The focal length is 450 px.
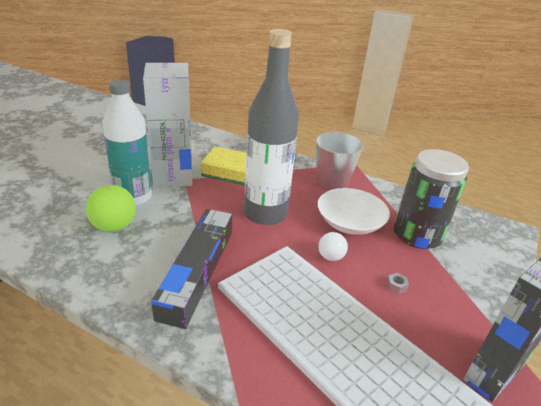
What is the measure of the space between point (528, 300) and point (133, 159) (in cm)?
56.7

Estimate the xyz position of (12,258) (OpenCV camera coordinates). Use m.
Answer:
(-0.378, 0.082, 0.638)

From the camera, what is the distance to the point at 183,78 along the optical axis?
0.708 metres

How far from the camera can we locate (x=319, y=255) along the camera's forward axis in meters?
0.696

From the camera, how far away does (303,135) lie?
2.931 metres

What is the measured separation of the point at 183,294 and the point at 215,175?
335mm

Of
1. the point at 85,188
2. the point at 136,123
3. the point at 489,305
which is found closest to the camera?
the point at 489,305

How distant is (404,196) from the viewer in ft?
2.336

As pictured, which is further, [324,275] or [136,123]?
[136,123]

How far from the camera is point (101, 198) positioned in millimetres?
665

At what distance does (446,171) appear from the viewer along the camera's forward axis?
2.127 ft

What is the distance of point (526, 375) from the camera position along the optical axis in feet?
1.805

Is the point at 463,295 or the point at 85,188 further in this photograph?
the point at 85,188

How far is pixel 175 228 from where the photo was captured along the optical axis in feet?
2.374

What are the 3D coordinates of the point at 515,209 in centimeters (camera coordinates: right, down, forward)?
(127.0, 3.1, 240.4)

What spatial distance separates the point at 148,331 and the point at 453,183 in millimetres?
466

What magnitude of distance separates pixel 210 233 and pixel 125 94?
0.249 metres

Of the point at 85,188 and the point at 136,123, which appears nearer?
the point at 136,123

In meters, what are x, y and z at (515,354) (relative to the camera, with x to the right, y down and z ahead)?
(0.250, 0.154, 0.473)

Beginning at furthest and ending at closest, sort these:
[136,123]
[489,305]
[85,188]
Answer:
[85,188] > [136,123] > [489,305]

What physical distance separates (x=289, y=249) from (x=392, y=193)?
27.9 centimetres

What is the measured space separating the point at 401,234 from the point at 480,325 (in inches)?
7.03

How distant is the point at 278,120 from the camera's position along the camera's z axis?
64.1 centimetres
